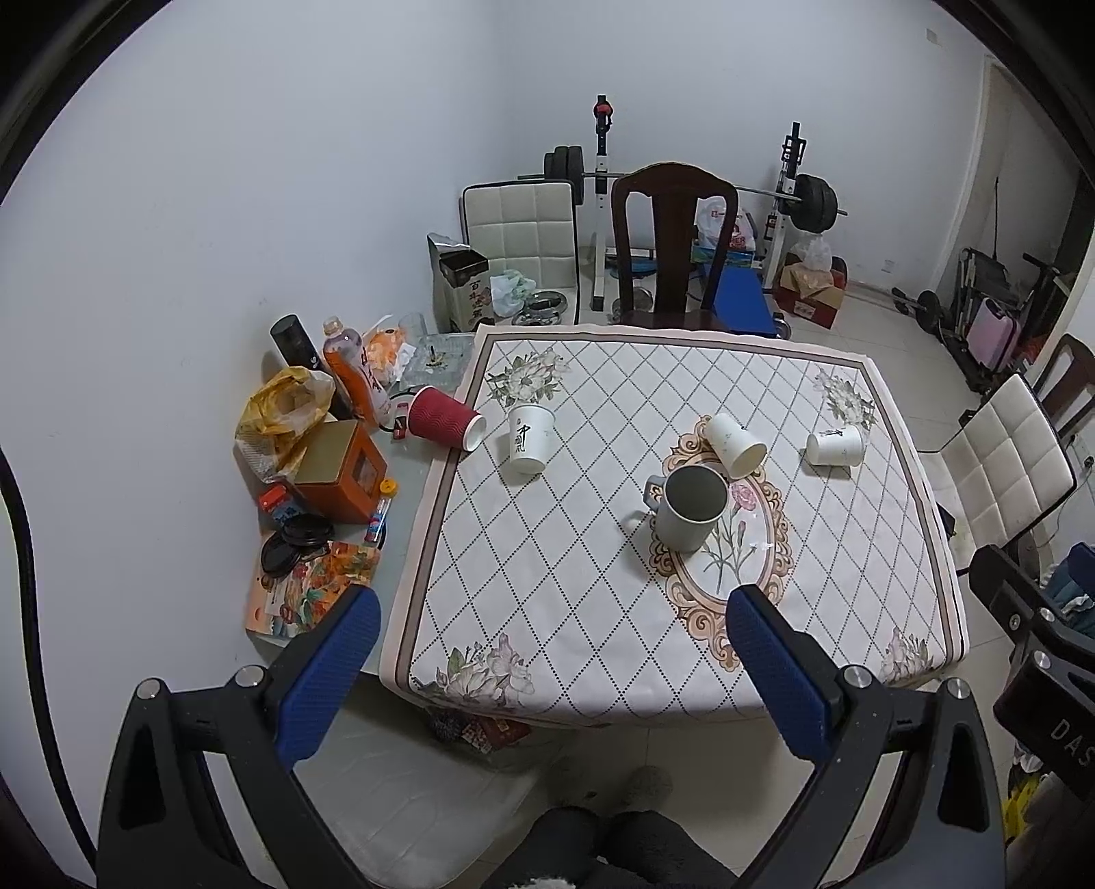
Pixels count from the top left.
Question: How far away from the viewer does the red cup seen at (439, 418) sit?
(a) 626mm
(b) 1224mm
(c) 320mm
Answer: (a) 626mm

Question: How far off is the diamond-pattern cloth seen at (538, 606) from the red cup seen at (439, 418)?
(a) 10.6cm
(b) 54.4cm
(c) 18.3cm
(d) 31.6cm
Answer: (d) 31.6cm

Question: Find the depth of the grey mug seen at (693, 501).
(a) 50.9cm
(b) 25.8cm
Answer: (a) 50.9cm

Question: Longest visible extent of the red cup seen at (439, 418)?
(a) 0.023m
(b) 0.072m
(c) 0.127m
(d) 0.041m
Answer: (c) 0.127m

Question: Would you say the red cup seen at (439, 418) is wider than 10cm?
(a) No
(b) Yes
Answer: (a) No

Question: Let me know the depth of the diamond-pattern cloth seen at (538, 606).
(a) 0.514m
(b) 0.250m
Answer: (a) 0.514m

